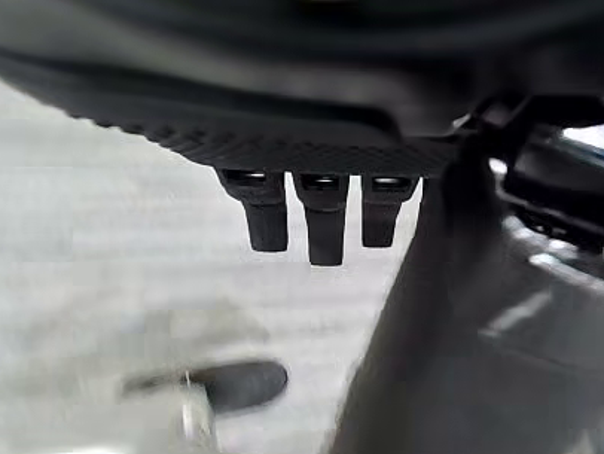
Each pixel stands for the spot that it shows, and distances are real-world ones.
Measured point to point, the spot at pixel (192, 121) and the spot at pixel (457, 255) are 1.8 inches apart.
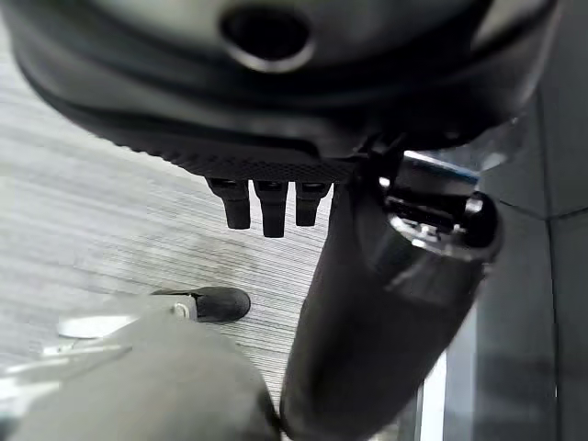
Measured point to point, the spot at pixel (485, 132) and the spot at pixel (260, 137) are 1.9 inches apart.
